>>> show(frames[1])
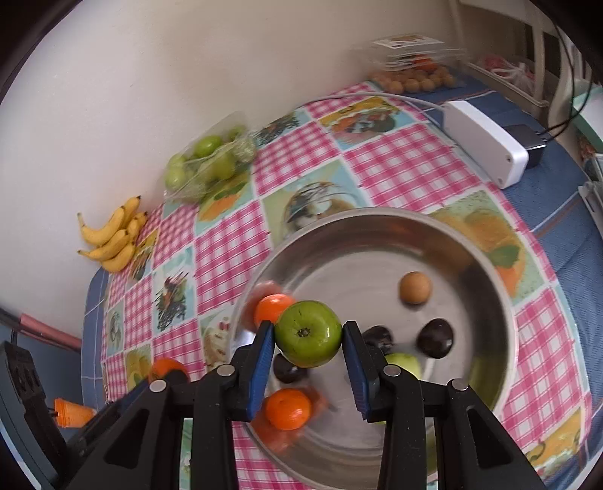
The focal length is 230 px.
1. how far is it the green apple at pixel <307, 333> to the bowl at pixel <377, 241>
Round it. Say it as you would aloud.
Twelve centimetres.
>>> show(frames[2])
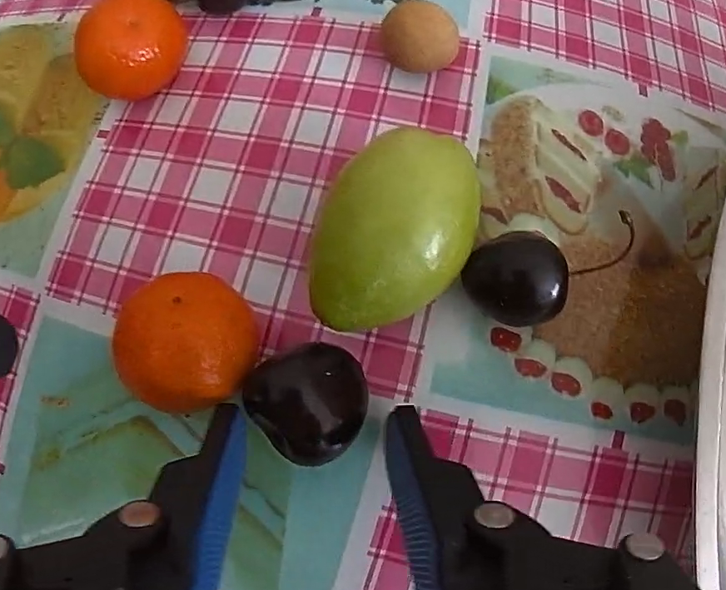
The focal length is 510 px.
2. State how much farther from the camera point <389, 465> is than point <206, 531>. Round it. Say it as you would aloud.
Four centimetres.
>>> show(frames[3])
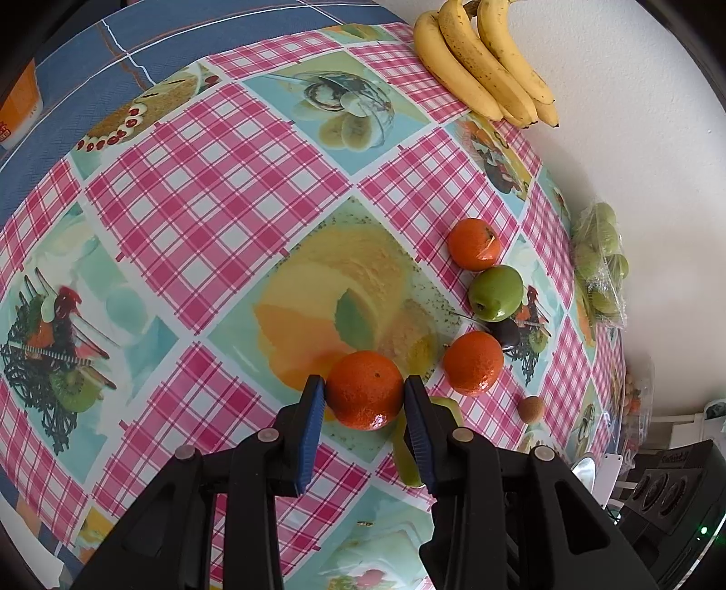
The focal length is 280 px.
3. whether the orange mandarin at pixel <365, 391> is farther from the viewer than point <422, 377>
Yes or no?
No.
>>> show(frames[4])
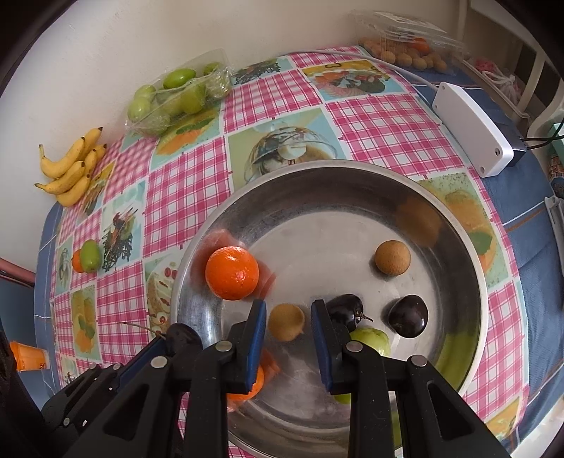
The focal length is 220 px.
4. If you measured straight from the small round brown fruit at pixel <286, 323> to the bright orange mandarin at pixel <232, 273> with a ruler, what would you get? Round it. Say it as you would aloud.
Five centimetres.
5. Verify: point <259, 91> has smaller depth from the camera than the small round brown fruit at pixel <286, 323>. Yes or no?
No.
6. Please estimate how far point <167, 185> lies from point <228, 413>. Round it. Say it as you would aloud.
Twenty-five centimetres.
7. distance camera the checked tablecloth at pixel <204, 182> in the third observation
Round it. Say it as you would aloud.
Twelve centimetres.
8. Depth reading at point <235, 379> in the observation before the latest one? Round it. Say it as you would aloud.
Twelve centimetres.
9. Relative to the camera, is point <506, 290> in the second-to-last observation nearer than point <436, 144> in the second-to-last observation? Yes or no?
Yes.
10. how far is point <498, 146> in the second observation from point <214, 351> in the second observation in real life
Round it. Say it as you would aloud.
Eleven centimetres.
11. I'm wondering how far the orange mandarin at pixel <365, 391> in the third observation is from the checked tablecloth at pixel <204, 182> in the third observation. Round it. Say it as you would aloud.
Fourteen centimetres.
